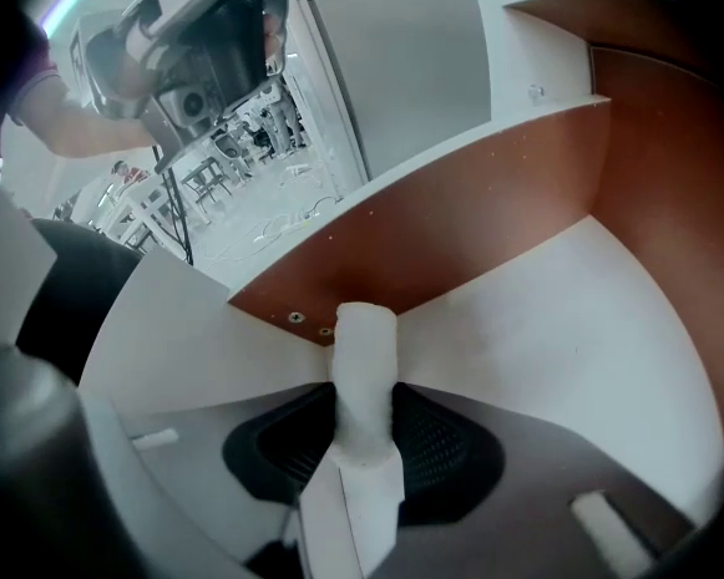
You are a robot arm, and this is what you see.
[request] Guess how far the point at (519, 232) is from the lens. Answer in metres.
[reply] 0.104
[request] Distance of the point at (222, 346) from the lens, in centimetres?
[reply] 9.1
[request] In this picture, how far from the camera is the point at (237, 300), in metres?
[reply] 0.106
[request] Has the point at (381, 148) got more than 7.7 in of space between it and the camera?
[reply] yep
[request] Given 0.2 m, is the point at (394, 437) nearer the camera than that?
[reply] yep
